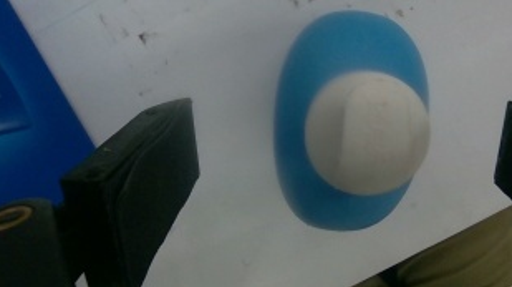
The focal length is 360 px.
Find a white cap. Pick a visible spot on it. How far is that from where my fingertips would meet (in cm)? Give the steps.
Where the fingertips would meet: pixel (340, 115), depth ≈ 11.4 cm
White cap: pixel (367, 121), depth ≈ 8.5 cm
Ahead = object depth - fingertip depth = 8.5 - 11.4 = -2.9 cm
Right of the fingertips ≈ 0.4 cm
Down from the fingertips ≈ 0.0 cm
Distance = √(ahead² + right² + down²) = √((-2.9)² + 0.4² + 0.0²) = 2.9 cm
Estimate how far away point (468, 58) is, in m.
0.282
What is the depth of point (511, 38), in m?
0.281
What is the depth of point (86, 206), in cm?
6.1
